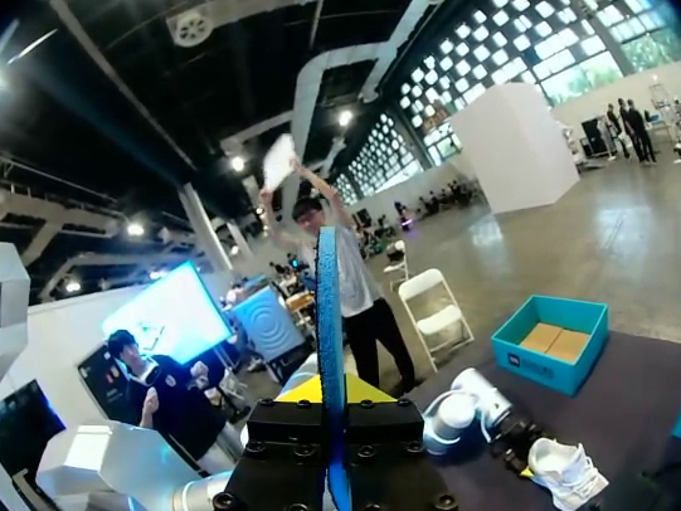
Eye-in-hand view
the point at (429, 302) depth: 354.5 cm.
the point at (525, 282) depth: 258.8 cm.
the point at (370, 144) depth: 750.0 cm.
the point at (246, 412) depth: 294.3 cm.
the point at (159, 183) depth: 510.8 cm.
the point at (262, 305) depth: 315.5 cm.
